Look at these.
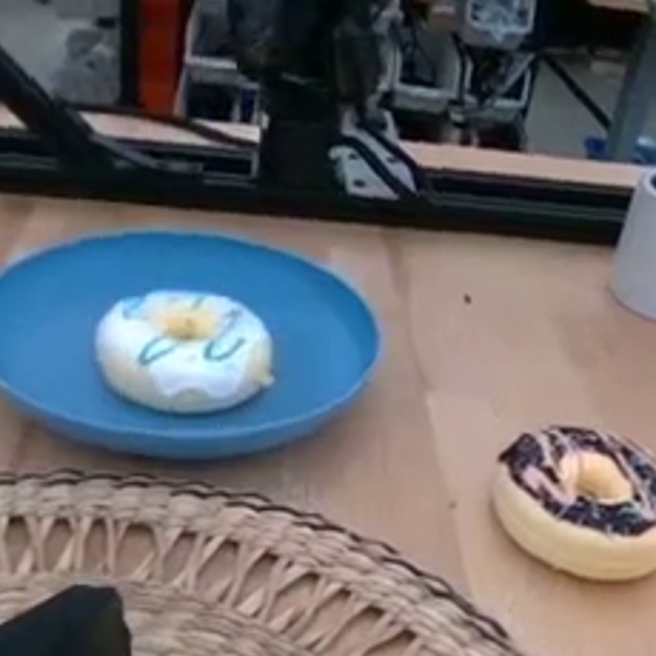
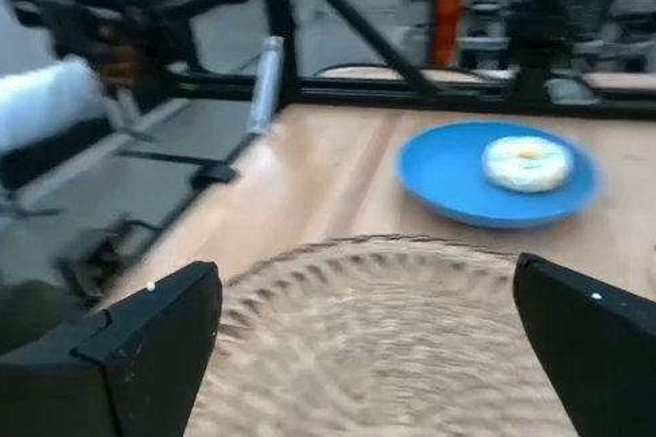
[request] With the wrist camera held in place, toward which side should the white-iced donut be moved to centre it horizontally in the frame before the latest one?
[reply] right
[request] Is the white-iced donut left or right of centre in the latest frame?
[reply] right
